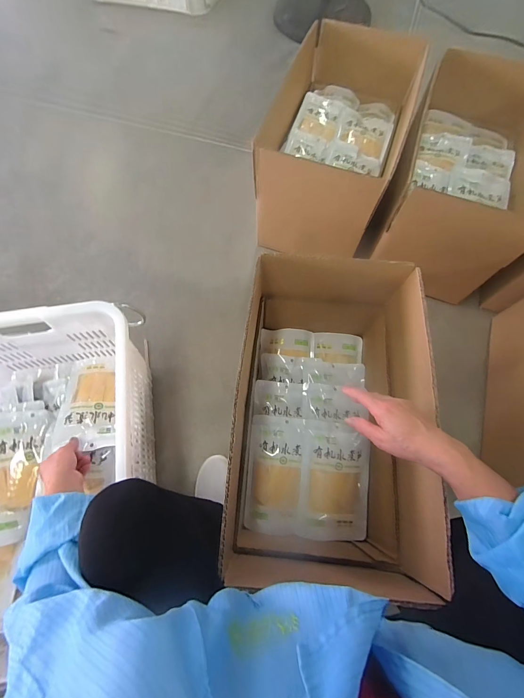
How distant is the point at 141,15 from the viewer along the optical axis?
154.5 cm

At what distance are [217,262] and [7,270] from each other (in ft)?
2.122

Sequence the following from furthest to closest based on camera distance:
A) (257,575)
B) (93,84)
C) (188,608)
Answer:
(93,84), (257,575), (188,608)

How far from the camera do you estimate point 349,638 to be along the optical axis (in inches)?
8.20

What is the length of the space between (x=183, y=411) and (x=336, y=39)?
3.857 feet

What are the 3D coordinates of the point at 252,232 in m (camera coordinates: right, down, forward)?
(-0.030, -0.378, 1.023)

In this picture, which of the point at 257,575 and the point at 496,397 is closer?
the point at 257,575

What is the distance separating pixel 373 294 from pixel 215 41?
1703 millimetres

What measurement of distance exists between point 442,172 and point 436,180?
2.5cm

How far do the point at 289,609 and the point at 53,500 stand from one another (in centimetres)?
35.2

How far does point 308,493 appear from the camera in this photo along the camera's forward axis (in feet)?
2.305

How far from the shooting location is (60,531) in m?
0.409

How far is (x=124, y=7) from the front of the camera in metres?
1.569

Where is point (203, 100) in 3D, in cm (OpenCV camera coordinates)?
(-25.9, -110.8, 140.6)

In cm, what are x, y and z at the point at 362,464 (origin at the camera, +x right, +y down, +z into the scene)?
(23.1, 26.5, 72.7)

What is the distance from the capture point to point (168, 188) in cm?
110.3

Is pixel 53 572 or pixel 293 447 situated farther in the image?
pixel 293 447

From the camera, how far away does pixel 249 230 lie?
1036 mm

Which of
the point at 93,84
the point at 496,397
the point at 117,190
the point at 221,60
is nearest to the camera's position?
the point at 496,397

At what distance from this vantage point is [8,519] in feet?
1.998

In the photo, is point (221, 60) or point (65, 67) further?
point (221, 60)

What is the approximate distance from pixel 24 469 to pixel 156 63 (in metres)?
1.754

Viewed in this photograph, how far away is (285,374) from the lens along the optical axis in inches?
31.55
